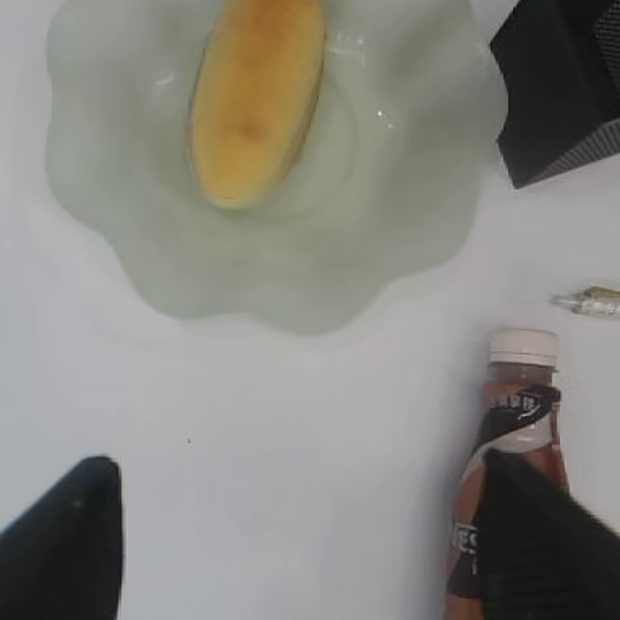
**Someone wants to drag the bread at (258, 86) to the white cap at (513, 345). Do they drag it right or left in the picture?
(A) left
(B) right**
(B) right

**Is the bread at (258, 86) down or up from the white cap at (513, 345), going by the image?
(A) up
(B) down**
(A) up

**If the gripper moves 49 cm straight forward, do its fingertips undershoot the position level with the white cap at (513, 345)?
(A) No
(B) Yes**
(A) No

